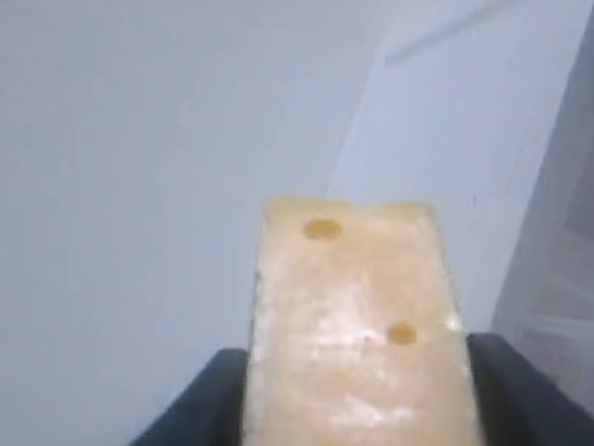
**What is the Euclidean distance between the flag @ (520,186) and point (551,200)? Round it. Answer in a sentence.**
The camera can't see the flag from here.

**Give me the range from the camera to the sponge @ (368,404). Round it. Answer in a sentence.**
Looking through the camera, the sponge @ (368,404) is about 0.10 m away.

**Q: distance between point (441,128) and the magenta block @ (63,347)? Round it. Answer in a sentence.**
I don't see a magenta block.

